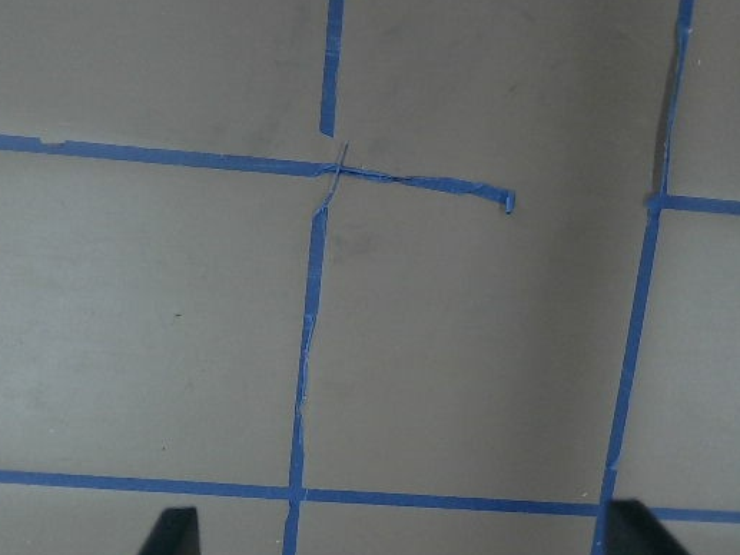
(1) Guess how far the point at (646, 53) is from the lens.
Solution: 460 millimetres
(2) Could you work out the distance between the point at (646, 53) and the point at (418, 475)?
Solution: 339 millimetres
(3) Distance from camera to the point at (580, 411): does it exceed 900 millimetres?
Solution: no
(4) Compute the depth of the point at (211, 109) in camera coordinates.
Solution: 441 millimetres
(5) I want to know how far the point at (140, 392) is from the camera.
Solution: 467 millimetres
